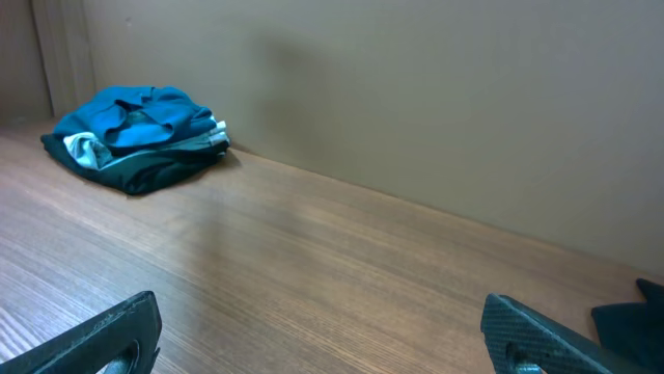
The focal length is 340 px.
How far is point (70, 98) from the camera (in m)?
0.887
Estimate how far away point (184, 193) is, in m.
0.555
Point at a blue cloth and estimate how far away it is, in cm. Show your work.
Position in the image: (137, 117)
Edge pixels: (62, 119), (212, 119)
Span in the image = 212 - 62 = 150 px
Physical span ~ 26.6 cm
Depth = focal length * physical span / span in the image = 340 * 26.6 / 150 = 60.3 cm
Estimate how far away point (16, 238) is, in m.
0.402
